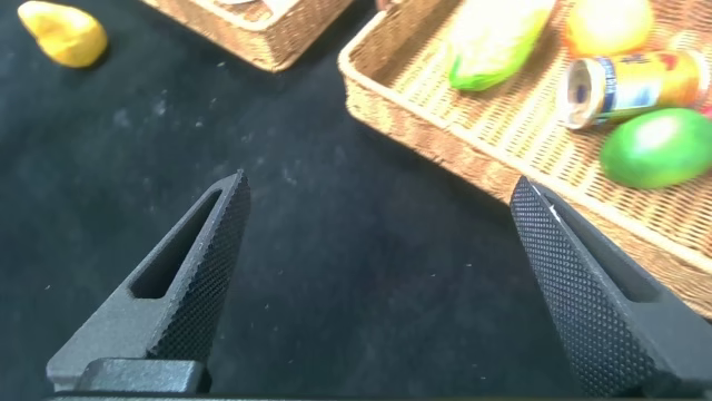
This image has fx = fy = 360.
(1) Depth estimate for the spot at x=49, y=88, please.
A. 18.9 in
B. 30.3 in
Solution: A.
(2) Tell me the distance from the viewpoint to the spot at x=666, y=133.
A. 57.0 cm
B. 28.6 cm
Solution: B.
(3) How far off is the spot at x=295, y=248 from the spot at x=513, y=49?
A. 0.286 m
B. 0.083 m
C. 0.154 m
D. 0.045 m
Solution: A.
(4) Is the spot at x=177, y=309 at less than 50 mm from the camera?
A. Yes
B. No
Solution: B.
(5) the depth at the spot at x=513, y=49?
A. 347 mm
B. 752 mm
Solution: A.
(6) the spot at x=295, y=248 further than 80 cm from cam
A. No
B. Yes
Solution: A.
